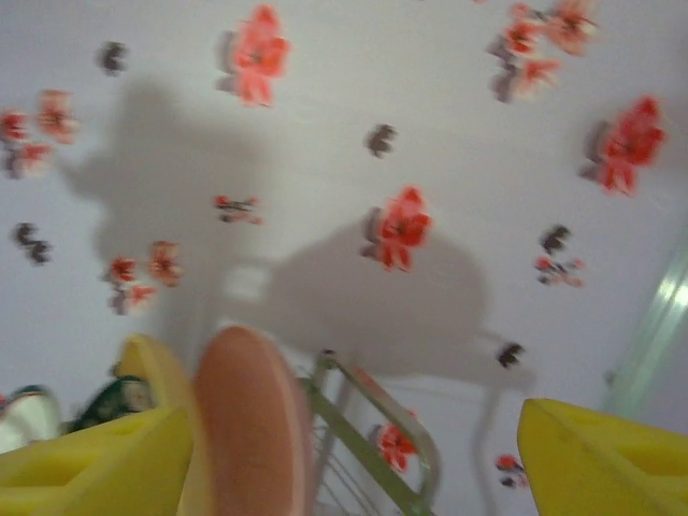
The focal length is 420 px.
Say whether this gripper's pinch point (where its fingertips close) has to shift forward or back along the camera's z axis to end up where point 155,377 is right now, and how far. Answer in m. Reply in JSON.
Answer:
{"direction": "forward", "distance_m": 0.166}

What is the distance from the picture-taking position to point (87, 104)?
1.817ft

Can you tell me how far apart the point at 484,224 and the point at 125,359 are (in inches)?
17.45

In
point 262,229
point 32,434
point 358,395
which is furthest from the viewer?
point 358,395

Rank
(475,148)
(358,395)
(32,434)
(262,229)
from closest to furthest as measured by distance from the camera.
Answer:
(32,434)
(475,148)
(262,229)
(358,395)

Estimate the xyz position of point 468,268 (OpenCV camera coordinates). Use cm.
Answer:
(16.7, 1.3, 57.5)

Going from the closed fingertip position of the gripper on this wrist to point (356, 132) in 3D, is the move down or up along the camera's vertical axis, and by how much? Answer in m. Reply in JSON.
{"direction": "up", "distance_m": 0.199}

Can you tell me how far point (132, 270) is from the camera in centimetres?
61.6

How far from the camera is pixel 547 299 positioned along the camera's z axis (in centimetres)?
57.8

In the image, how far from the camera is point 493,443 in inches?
25.51

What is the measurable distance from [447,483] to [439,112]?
571 millimetres

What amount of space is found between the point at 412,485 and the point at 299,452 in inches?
19.87

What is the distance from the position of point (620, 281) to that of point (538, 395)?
201 mm

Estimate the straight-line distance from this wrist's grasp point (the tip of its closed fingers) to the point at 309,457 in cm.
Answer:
20.1

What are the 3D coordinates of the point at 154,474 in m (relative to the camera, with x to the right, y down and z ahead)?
(-0.037, 0.041, 0.079)

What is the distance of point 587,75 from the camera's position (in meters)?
0.498

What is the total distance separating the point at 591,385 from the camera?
1.993 ft

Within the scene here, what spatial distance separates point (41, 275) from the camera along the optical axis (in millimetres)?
629

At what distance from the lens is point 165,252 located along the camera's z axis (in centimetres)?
60.4

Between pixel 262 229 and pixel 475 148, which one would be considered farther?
pixel 262 229

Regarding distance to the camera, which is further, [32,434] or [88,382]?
[88,382]

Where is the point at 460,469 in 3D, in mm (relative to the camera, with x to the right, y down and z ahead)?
(182, 337, 666)

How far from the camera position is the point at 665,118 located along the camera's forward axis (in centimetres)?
50.2

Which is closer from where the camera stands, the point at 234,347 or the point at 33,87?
the point at 234,347

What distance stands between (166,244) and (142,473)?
0.575 meters

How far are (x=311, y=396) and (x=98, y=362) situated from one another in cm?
38.1

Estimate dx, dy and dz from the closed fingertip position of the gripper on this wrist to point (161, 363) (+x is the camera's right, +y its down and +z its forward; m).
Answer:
(-0.120, 0.031, 0.174)
